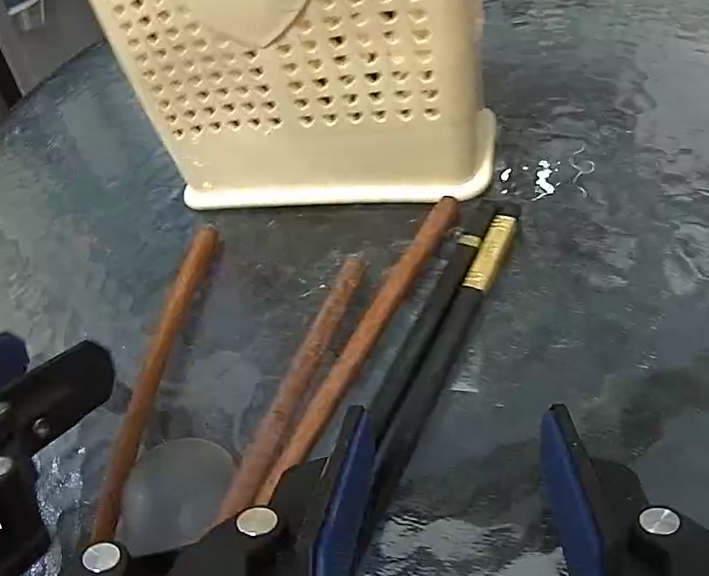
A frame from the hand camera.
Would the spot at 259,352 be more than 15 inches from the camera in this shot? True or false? false
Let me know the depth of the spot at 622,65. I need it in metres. I'd estimate 0.241 metres.
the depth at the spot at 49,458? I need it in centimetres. That's 16.6 centimetres.
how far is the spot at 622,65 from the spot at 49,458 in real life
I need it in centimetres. It's about 31.9 centimetres.
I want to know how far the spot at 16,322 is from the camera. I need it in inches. Looks like 8.6 inches.
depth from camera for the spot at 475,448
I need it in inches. I'd estimate 5.3 inches.
